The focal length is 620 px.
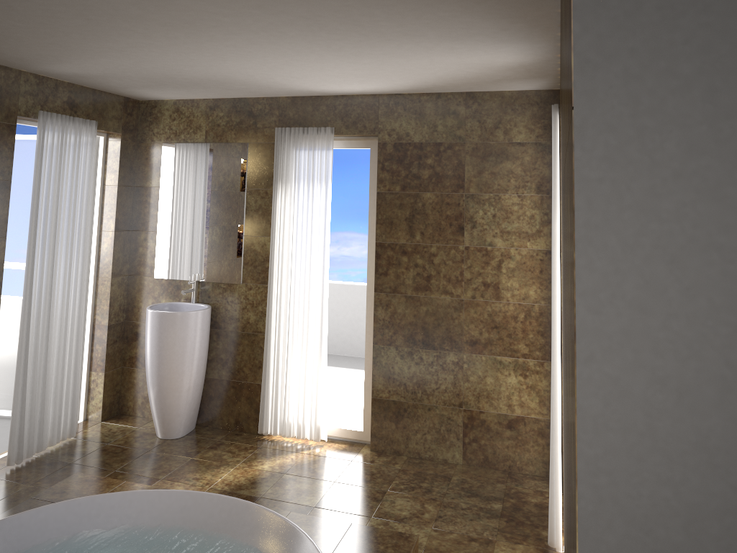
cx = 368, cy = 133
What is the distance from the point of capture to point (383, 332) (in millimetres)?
4363

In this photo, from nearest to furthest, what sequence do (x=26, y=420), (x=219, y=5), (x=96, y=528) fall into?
(x=219, y=5) → (x=96, y=528) → (x=26, y=420)

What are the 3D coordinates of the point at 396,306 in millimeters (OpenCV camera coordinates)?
(199, 1210, 4354)

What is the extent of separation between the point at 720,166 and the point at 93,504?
11.8 feet

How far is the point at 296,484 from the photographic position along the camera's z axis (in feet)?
12.3

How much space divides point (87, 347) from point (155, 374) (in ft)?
2.58

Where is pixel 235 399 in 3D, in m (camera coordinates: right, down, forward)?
(-0.99, 1.98, 4.63)

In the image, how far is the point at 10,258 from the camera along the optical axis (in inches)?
195

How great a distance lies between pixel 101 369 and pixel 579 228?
5.12 metres

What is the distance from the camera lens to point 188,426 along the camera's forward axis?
4.49 metres

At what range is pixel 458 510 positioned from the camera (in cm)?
350

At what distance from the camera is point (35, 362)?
4.05 m

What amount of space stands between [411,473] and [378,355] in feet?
2.48

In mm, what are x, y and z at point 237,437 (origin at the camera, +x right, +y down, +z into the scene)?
(-946, 2188, 4479)

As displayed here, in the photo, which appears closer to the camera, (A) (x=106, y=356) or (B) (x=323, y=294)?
(B) (x=323, y=294)

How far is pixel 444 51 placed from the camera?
3.25 meters

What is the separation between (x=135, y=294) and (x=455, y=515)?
292 cm

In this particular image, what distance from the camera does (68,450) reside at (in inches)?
164

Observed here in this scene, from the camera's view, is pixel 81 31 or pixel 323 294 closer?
pixel 81 31

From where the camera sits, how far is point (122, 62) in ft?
12.2

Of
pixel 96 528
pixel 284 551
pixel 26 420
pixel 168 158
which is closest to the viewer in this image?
pixel 284 551

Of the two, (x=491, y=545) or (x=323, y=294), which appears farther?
(x=323, y=294)

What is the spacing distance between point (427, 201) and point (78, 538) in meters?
2.70
